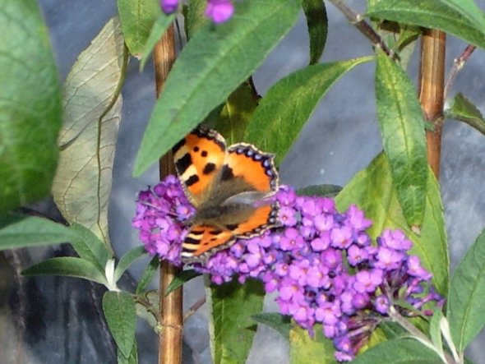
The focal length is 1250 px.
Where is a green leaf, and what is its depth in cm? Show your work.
Pixel: (90, 131)
Endpoints: (80, 223), (110, 20)
Span in pixels = √((110 - 80)² + (223 - 20)²) = 205 px
Actual span ≈ 8.0 cm
Depth = focal length · actual span / span in pixels = 1250 · 8.0 / 205 = 48.8 cm
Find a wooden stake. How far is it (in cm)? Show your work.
Pixel: (432, 92)
Endpoints: (432, 29), (437, 177)
Span in pixels = √((437 - 432)² + (177 - 29)²) = 148 px
Actual span ≈ 4.6 cm
Depth = focal length · actual span / span in pixels = 1250 · 4.6 / 148 = 38.9 cm
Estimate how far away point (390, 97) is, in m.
0.37
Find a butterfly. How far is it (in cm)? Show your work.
Pixel: (224, 192)
Endpoints: (220, 135), (227, 246)
Span in pixels = √((227 - 220)² + (246 - 135)²) = 111 px
Actual span ≈ 3.5 cm
Depth = focal length · actual span / span in pixels = 1250 · 3.5 / 111 = 39.4 cm
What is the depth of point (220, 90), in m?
0.31
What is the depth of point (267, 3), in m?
0.33
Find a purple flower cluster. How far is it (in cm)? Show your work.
Pixel: (306, 264)
Endpoints: (138, 212), (441, 303)
Span in pixels = √((441 - 138)² + (303 - 212)²) = 316 px
Actual span ≈ 9.6 cm
Depth = focal length · actual span / span in pixels = 1250 · 9.6 / 316 = 38.0 cm
